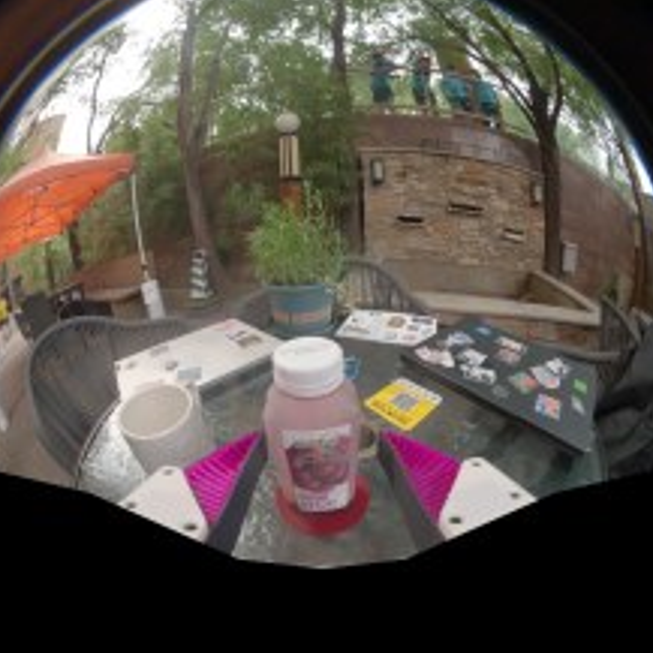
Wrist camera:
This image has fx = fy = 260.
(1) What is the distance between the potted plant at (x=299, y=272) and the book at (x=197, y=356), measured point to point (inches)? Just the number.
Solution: 9.7
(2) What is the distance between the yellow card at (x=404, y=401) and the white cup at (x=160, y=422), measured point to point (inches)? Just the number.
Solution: 11.9
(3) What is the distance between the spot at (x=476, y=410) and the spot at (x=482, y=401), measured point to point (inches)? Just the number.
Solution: 0.6
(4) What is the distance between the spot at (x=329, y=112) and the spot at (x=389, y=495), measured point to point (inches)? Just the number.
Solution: 121.2
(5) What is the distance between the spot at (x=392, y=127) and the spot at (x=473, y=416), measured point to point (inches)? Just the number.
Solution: 131.3
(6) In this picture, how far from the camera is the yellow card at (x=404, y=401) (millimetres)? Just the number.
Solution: 333
